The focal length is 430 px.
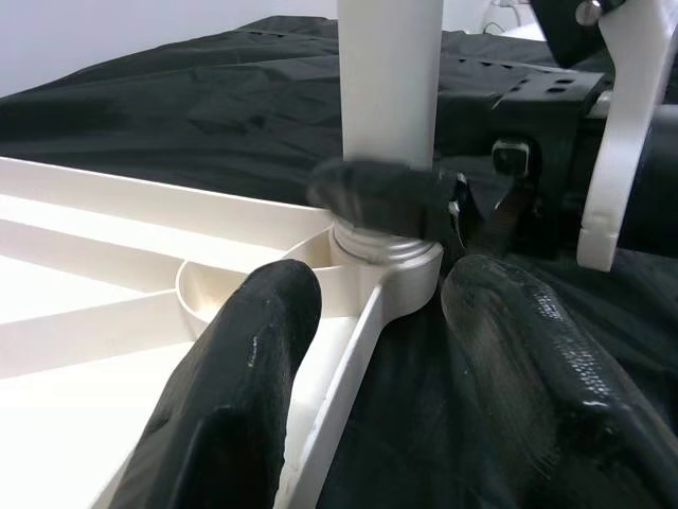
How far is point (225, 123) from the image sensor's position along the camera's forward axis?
34.1 cm

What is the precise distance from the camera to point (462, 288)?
3.53 inches

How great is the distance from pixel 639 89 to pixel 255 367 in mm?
112

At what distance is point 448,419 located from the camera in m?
0.156

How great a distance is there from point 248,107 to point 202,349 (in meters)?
0.335

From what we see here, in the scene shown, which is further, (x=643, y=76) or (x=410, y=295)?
(x=410, y=295)

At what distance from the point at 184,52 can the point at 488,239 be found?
0.457 metres

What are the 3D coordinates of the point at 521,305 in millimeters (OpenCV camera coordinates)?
(29, 9, 69)

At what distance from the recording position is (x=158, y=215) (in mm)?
223

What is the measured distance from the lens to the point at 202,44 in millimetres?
507

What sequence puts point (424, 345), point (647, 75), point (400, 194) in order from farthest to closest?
1. point (424, 345)
2. point (400, 194)
3. point (647, 75)

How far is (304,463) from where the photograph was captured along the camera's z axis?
0.115 m

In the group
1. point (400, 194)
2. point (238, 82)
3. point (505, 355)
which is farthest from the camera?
point (238, 82)

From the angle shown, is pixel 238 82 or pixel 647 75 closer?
pixel 647 75

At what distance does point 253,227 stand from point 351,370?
0.091 metres

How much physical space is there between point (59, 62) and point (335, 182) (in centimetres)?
46.7

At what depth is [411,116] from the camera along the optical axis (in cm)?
13.9

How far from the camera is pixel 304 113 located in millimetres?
352

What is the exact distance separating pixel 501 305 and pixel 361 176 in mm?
81

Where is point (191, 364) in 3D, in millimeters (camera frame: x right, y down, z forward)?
(-23, 17, 64)

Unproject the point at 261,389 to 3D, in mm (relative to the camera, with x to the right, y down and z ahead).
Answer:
(-12, 19, 61)

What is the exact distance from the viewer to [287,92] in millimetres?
386

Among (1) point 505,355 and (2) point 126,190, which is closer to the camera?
(1) point 505,355
